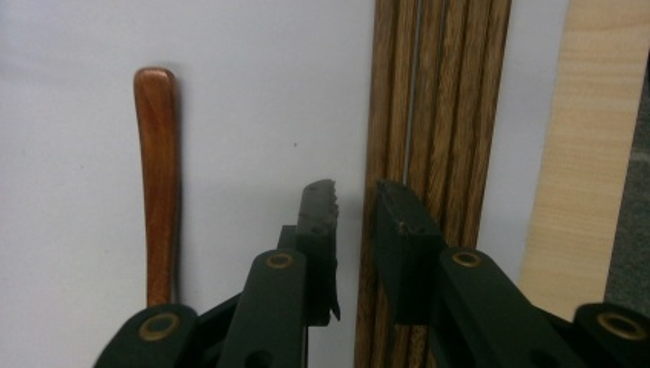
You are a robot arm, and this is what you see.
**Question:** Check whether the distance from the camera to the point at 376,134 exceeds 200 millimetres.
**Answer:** No

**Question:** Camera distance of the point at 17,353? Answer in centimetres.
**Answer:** 14.1 centimetres

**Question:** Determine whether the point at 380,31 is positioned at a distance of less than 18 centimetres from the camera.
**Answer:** Yes

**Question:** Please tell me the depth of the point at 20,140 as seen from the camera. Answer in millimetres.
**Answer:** 133 millimetres

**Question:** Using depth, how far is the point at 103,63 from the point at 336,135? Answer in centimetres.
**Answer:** 9.4 centimetres

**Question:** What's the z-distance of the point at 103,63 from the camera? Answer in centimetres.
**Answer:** 12.8 centimetres

